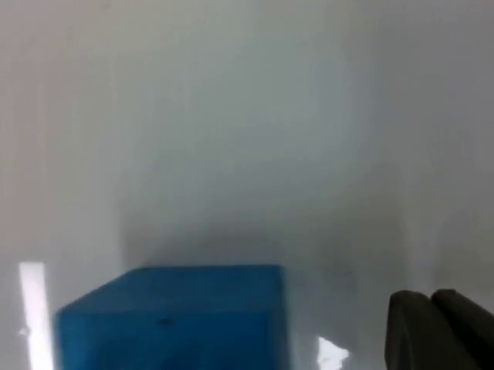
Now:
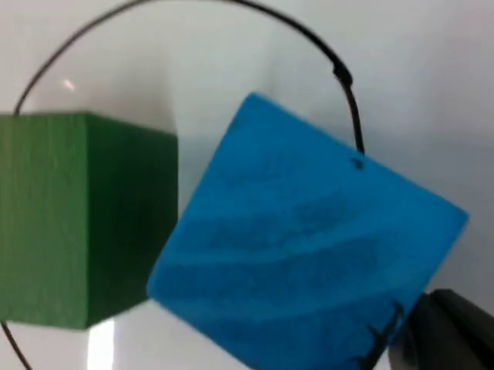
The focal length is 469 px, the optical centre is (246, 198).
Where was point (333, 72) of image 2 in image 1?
out of view
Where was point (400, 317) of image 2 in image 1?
on the gripper
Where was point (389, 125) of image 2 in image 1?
out of view
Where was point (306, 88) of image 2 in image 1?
out of view
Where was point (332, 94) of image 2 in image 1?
out of view
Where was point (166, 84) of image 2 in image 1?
out of view
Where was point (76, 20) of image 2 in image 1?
out of view
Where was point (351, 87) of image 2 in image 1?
out of view
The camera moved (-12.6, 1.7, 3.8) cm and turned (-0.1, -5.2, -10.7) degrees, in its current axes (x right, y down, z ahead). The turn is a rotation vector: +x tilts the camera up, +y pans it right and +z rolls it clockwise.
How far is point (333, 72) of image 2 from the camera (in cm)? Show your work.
Same point in image 1: out of view, so can't triangulate
Depth by eye ≈ 14.0 cm
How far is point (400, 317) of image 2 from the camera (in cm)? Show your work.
Same point in image 1: it moves with the camera, so can't triangulate
Depth by eye ≈ 8.6 cm
